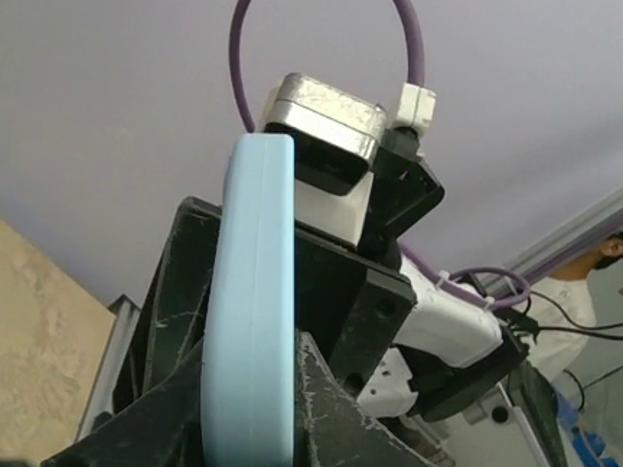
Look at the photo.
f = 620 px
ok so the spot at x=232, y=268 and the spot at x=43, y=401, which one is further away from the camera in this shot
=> The spot at x=43, y=401, by depth.
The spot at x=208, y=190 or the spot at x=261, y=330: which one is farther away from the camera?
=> Farther: the spot at x=208, y=190
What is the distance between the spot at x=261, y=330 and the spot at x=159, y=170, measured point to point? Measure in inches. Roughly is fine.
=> roughly 27 in
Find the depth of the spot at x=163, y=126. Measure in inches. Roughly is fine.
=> About 28 in.
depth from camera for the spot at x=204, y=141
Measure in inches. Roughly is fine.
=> Its depth is about 29 in.
